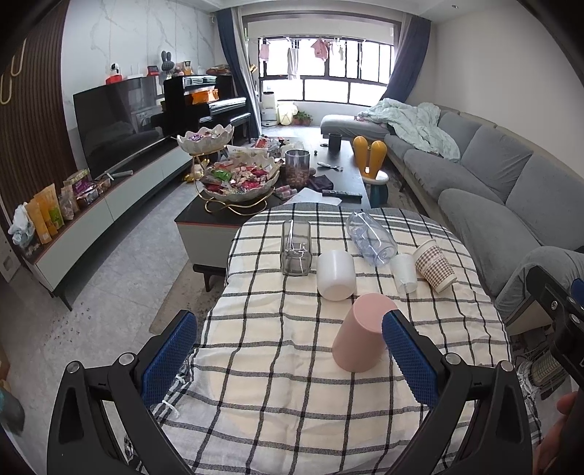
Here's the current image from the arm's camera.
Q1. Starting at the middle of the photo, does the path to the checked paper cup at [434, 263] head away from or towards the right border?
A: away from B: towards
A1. B

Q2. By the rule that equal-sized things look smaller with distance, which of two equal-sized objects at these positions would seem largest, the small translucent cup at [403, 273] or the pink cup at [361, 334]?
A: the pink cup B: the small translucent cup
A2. A

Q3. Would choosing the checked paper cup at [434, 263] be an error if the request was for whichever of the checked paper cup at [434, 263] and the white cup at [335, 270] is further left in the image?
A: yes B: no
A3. A

